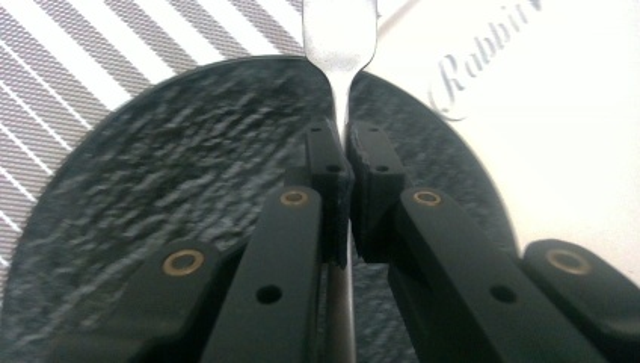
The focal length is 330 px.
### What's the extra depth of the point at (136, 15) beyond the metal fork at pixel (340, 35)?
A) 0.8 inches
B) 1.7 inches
B) 1.7 inches

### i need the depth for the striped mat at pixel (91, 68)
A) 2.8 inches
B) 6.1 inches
B) 6.1 inches

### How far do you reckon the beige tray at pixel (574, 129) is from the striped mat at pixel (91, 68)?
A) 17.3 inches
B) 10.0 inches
B) 10.0 inches

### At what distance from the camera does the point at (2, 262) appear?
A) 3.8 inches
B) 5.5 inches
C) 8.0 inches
B) 5.5 inches

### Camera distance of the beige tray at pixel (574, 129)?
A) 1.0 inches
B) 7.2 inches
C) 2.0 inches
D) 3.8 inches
B) 7.2 inches

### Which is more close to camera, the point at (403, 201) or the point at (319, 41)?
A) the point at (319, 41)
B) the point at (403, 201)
B) the point at (403, 201)

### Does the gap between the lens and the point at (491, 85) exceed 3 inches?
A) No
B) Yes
B) Yes

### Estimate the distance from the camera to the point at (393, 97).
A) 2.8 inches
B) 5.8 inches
B) 5.8 inches

